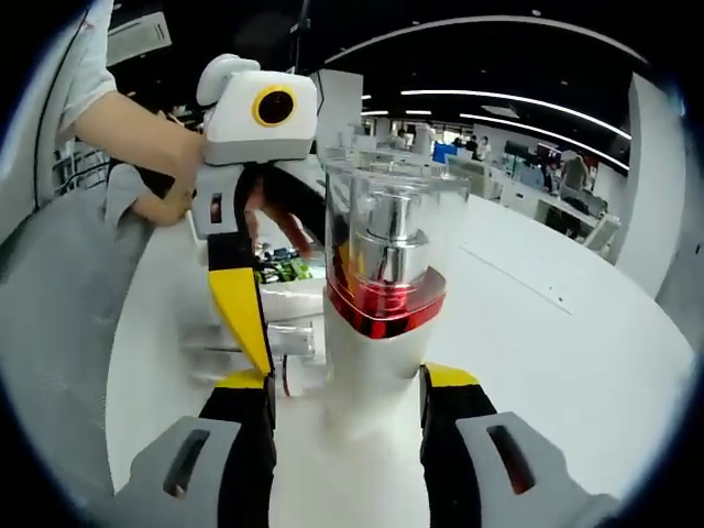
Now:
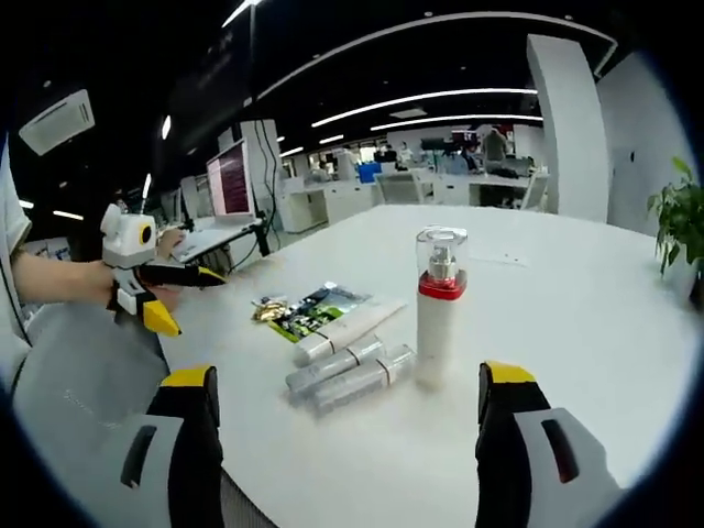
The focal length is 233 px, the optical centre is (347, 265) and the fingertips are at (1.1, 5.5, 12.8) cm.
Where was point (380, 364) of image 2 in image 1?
[283, 362]
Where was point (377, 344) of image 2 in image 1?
[300, 330]
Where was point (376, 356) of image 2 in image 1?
[288, 351]
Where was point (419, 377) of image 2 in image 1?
[328, 405]
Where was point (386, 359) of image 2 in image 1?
[299, 359]
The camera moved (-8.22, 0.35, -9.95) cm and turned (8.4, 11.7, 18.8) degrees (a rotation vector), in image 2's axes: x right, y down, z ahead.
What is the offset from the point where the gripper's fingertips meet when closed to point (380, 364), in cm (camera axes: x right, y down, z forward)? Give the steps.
Match in image 1: (283, 362)
Lens distortion: small
Corrected for the turn = (283, 362) rotated by (-8.4, -11.7, -18.8) degrees = (269, 440)
Disparity in x = 269 − 380 = -111 px
Pixels from centre = 269 − 347 = -78 px
Depth = (focal length × move right − pixels from centre × move ahead) / disparity = (233 × (-8.22) − (-78) × (-9.95)) / (-111) = (-1915.26 − 776.1) / (-111) = -2691.36 / (-111) = 24.2 cm
Right of the camera ≈ 3.6 cm
Down from the camera ≈ 11.1 cm
From the fingertips = (right, down, depth) − fingertips = (3.6, 11.1, 24.2) − (1.1, 5.5, 12.8) = (2.5, 5.6, 11.4) cm
Between the fingers? no
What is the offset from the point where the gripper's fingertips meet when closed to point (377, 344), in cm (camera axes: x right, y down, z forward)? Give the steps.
Match in image 1: (300, 330)
Lens distortion: small
Corrected for the turn = (300, 330) rotated by (-8.4, -11.7, -18.8) degrees = (277, 395)
Disparity in x = 277 − 377 = -100 px
Pixels from centre = 277 − 347 = -70 px
Depth = (focal length × move right − pixels from centre × move ahead) / disparity = (233 × (-8.22) − (-70) × (-9.95)) / (-100) = (-1915.26 − 696.5) / (-100) = -2611.76 / (-100) = 26.1 cm
Right of the camera ≈ 3.6 cm
Down from the camera ≈ 9.4 cm
From the fingertips = (right, down, depth) − fingertips = (3.6, 9.4, 26.1) − (1.1, 5.5, 12.8) = (2.5, 3.9, 13.3) cm
Between the fingers? no
